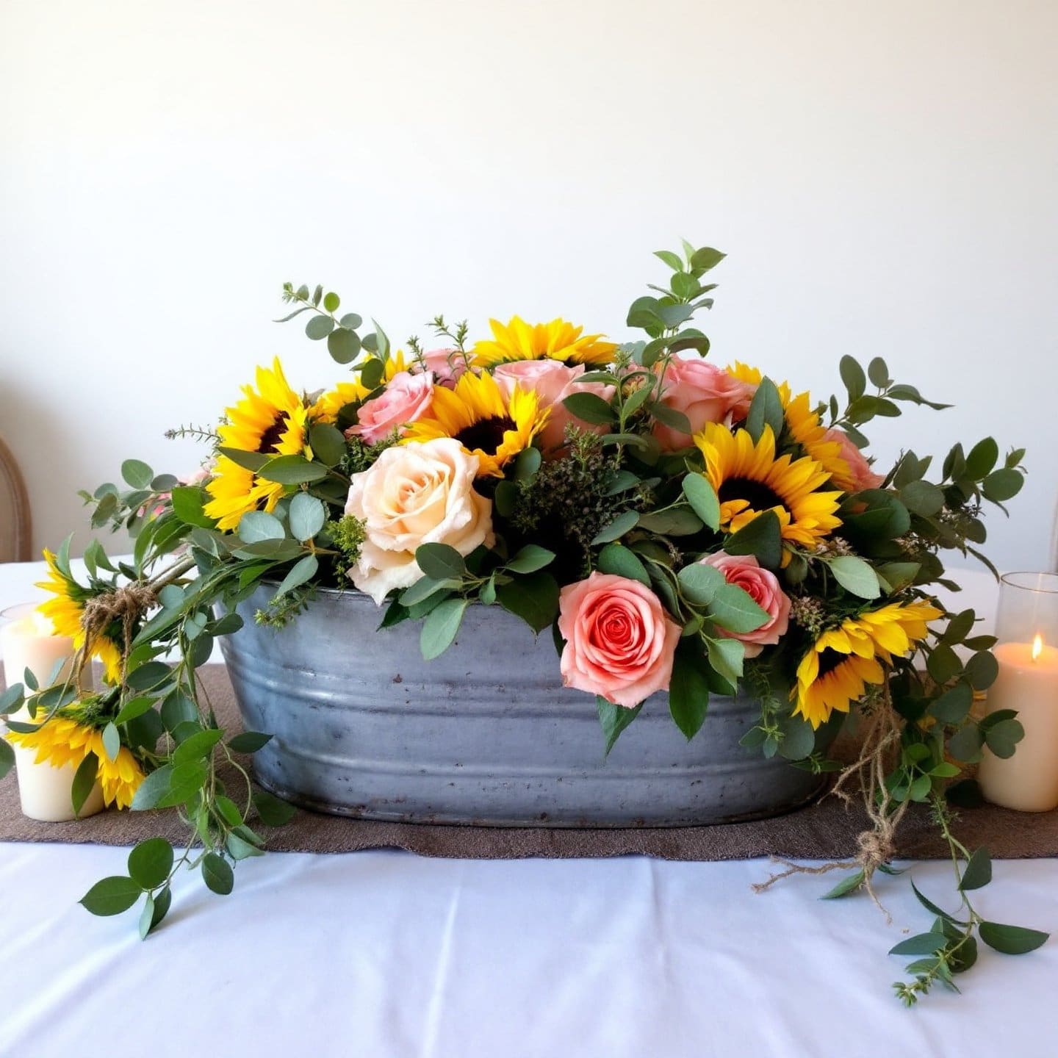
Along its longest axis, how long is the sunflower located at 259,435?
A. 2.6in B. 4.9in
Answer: B
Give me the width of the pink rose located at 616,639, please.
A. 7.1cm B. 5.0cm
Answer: A
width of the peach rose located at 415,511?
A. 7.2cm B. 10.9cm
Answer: B
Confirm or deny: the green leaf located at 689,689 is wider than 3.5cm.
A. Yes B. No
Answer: B
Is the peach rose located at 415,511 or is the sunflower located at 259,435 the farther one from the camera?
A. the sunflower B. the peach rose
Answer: A
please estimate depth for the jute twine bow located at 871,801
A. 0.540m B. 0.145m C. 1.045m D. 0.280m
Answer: C
